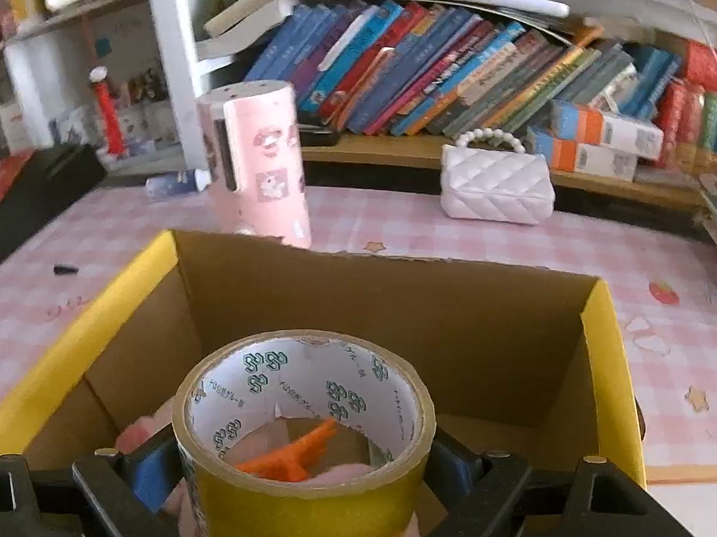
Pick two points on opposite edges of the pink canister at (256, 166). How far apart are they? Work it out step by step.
Real size: about 7.8 cm
Edges: (211, 172), (302, 161)
Apparent size = sqrt((302 - 211)^2 + (172 - 161)^2) = 92 px
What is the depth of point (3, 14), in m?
0.554
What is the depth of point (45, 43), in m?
0.652
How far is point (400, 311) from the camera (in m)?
0.227
